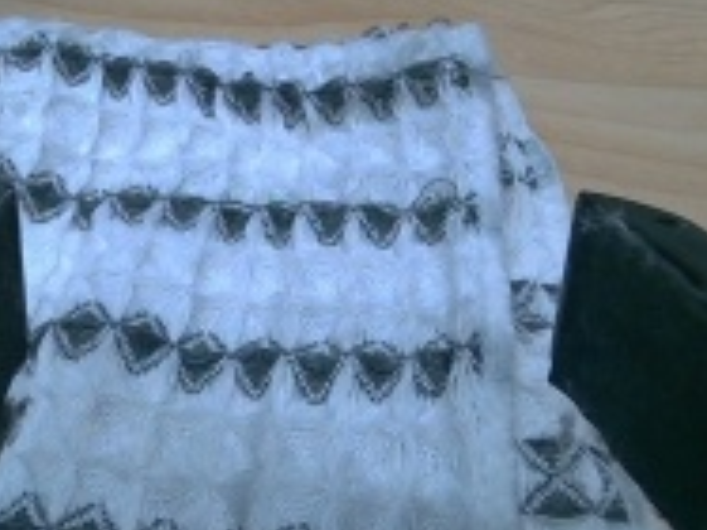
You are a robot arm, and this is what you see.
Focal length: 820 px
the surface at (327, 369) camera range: 14.1 cm.
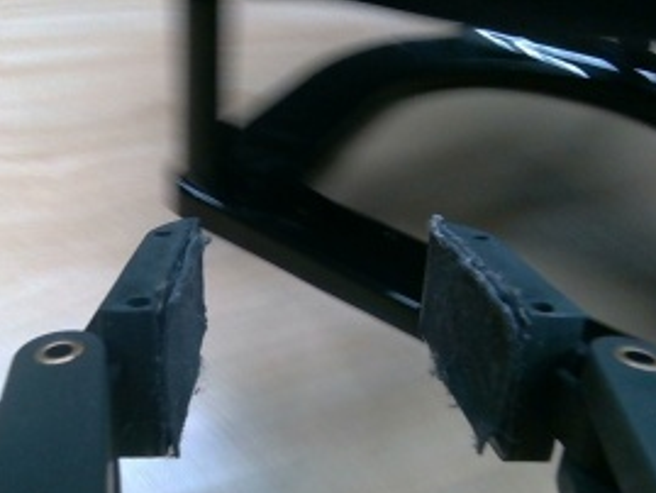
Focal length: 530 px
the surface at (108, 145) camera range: 20.9 cm.
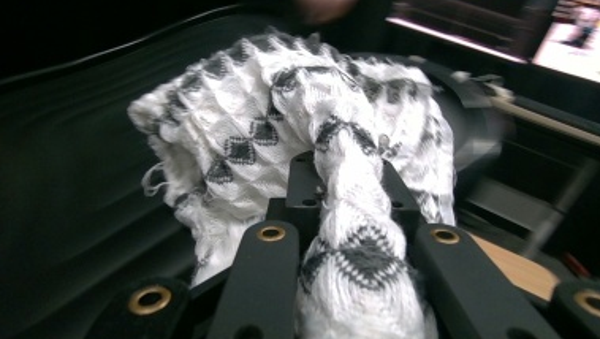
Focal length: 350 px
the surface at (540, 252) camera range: 181.8 cm.
